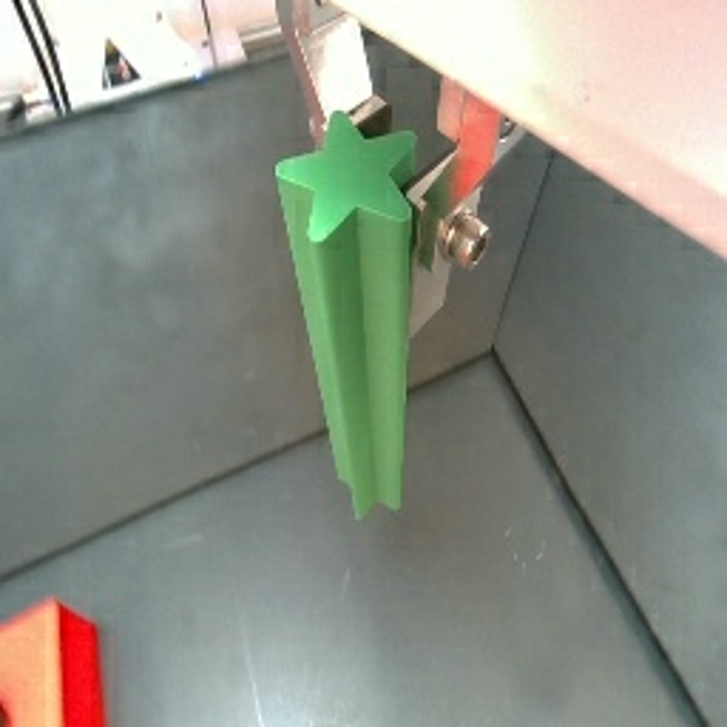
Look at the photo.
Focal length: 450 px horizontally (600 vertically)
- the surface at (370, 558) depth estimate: 323 millimetres.
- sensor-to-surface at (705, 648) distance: 267 millimetres.
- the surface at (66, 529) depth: 324 millimetres.
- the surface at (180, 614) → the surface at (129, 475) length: 86 millimetres.
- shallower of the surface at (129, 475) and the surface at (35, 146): The surface at (35, 146).
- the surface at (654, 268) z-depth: 305 millimetres.
